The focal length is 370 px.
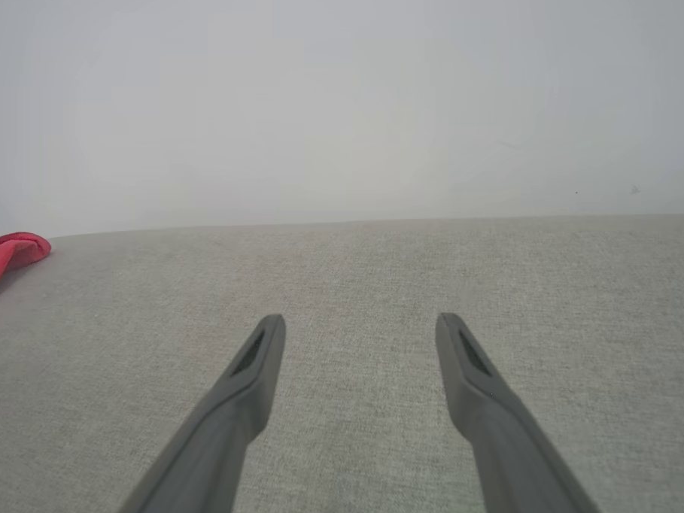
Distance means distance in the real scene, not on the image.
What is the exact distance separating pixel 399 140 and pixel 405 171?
41 millimetres

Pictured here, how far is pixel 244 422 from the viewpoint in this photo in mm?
79

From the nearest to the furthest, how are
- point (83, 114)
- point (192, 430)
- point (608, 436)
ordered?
point (192, 430), point (608, 436), point (83, 114)

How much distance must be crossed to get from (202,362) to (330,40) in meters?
0.38

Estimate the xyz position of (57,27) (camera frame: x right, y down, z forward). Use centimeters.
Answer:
(-37.1, -30.0, 47.7)

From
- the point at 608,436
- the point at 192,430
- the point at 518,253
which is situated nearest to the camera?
the point at 192,430

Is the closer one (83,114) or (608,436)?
(608,436)

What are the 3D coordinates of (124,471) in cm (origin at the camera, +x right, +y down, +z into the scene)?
(-10.3, 10.2, 17.5)

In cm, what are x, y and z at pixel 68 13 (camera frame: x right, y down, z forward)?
(-34.6, -30.9, 46.3)

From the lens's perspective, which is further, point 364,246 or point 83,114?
point 83,114

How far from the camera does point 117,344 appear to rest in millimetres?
258

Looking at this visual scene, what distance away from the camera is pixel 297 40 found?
0.43 metres

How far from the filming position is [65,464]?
185 millimetres

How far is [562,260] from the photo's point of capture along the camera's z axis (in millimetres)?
251

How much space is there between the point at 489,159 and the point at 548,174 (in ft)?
0.24

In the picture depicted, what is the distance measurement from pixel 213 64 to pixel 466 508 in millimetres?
514

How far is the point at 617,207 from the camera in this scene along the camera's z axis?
1.493 feet

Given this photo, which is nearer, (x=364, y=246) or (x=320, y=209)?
(x=364, y=246)

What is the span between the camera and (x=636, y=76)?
14.91 inches

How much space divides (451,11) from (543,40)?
101 mm

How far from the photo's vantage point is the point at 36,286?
38.0 centimetres

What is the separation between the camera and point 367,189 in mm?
517

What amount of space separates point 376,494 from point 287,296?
0.15m
